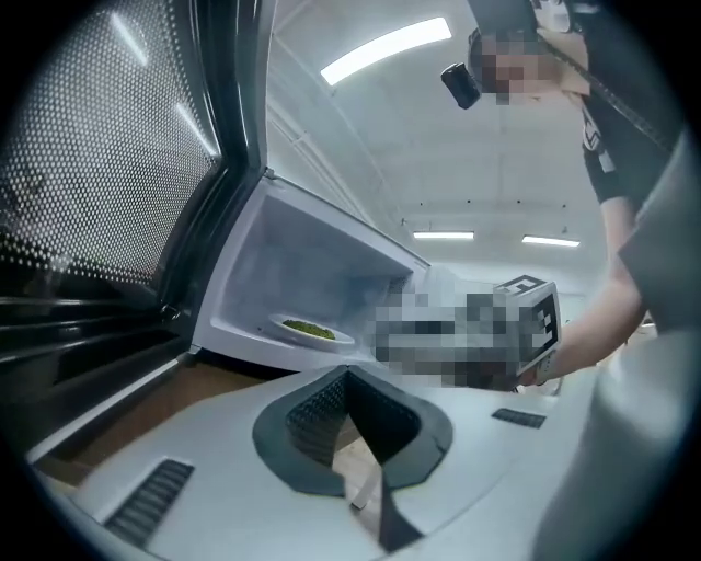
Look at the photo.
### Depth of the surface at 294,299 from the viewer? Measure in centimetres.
Roughly 45.2 centimetres.

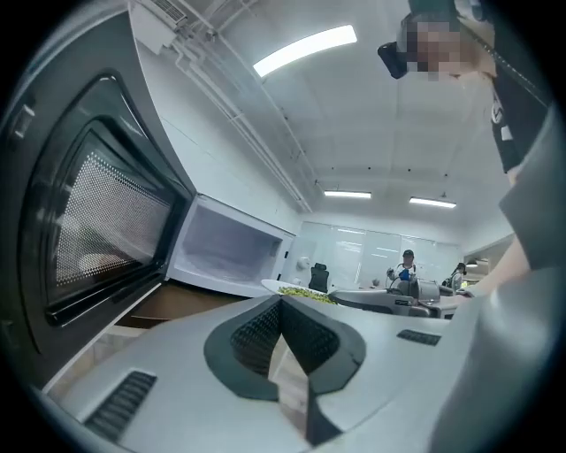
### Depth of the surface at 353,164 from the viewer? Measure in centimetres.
Roughly 319.2 centimetres.

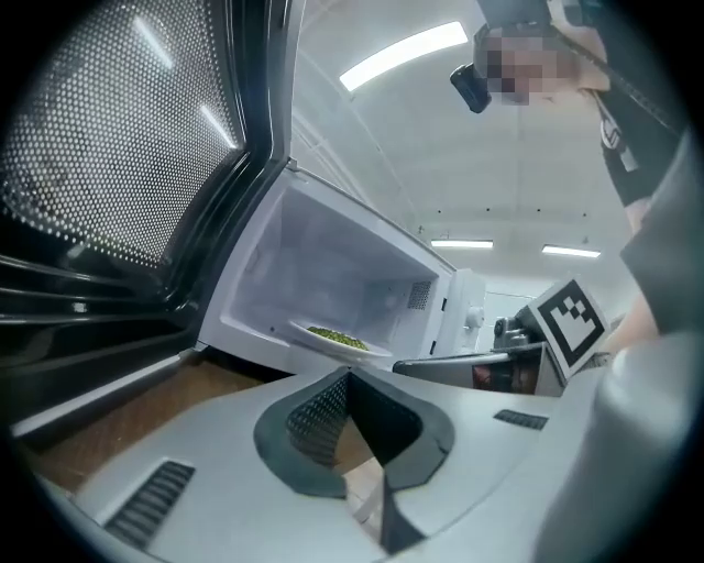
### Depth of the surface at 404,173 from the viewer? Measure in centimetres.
Roughly 281.0 centimetres.

